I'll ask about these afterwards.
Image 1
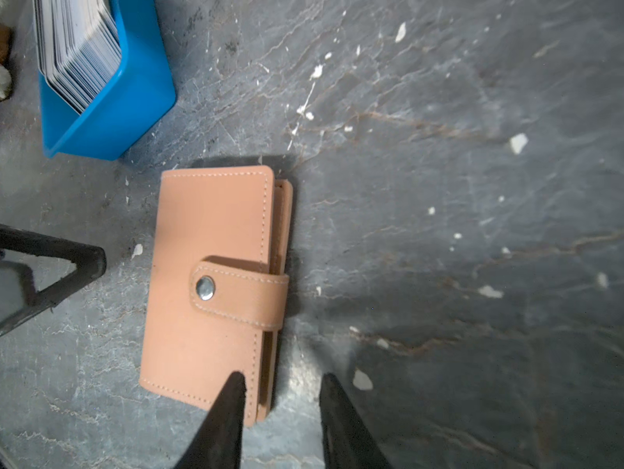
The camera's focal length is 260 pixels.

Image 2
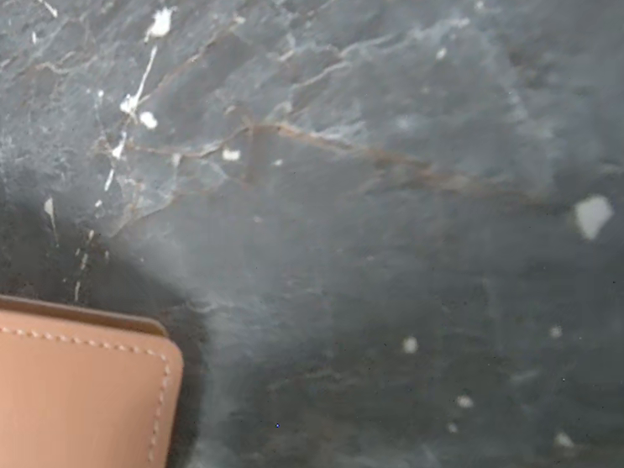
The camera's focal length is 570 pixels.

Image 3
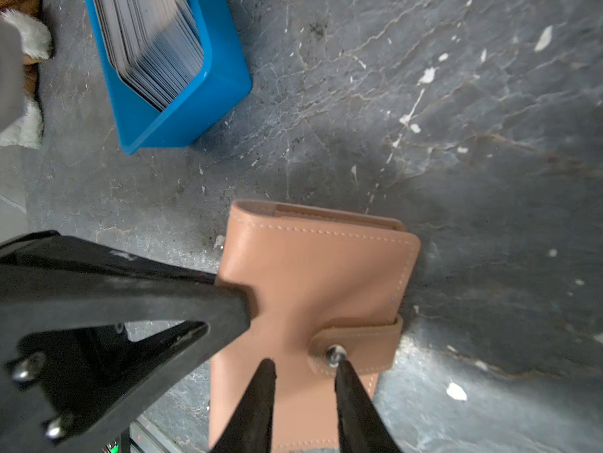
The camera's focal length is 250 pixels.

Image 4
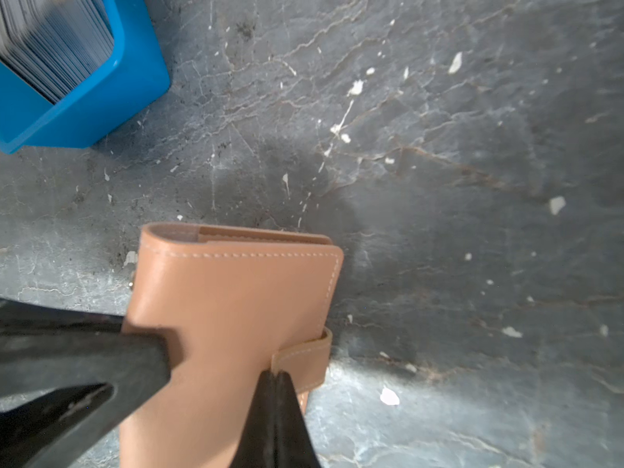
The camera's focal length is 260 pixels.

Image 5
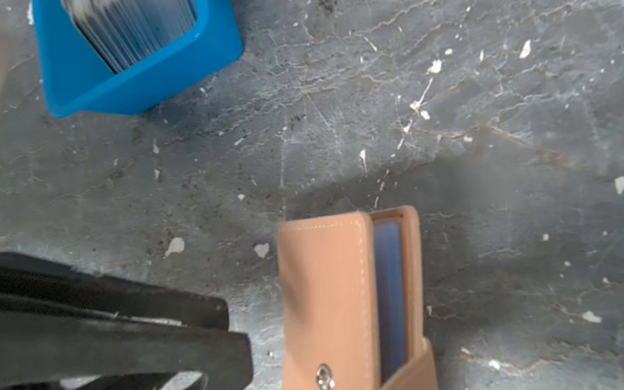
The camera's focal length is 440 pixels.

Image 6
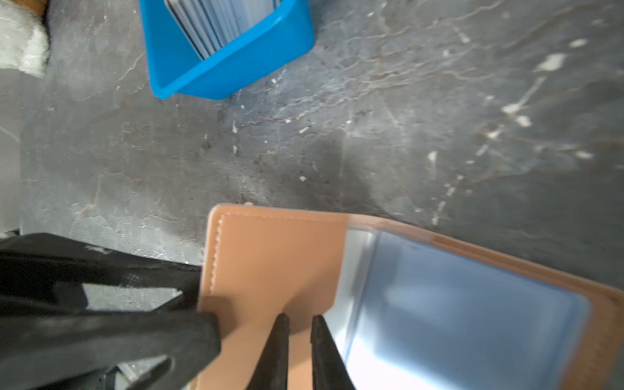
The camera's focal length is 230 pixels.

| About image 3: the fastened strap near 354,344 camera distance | 108 mm |
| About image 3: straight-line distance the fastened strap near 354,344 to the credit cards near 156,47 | 167 mm |
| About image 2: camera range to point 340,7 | 122 mm |
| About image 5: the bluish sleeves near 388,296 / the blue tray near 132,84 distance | 153 mm |
